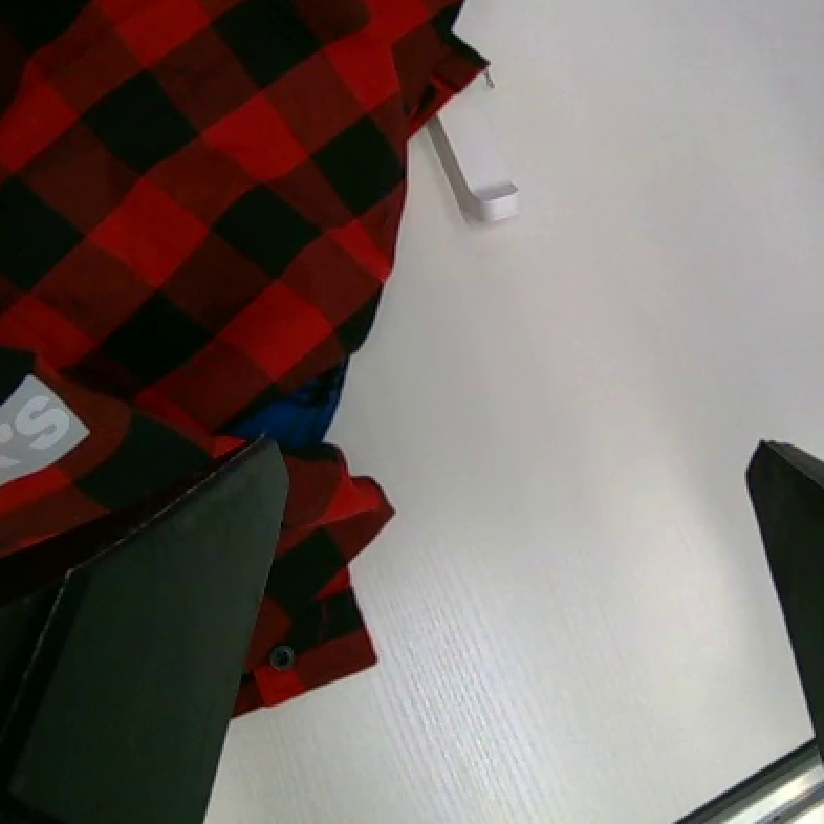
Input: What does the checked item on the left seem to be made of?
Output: It seems to be made of soft woven fabric.
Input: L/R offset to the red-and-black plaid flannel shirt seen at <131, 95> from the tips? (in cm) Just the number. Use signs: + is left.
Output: +19.2
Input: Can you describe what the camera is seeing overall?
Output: A checked garment in dark and bright tones of red and black lies across the left side of a pale surface, with a bit of blue showing beneath it. A slim white object pokes out near the top, and dark gripper fingers come in at the left and right edges. A metallic-looking strip is visible in the bottom right corner.
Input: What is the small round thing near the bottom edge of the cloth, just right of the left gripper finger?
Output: A dark button
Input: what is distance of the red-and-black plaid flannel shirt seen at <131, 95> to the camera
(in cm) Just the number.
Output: 39.1
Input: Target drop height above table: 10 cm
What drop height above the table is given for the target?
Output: The given drop height is 10 cm.
